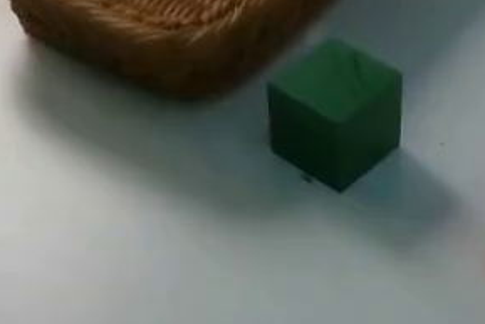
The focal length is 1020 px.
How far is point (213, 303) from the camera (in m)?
0.49
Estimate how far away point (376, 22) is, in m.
0.62
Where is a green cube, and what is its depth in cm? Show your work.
Location: (338, 99)
Edges: (304, 170), (365, 55)
Apparent span = √((365 − 304)² + (170 − 55)²) = 130 px
Real span ≈ 6.6 cm
Distance from the camera = focal length × real span / apparent span = 1020 × 6.6 / 130 = 51.8 cm
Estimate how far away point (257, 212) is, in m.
0.53
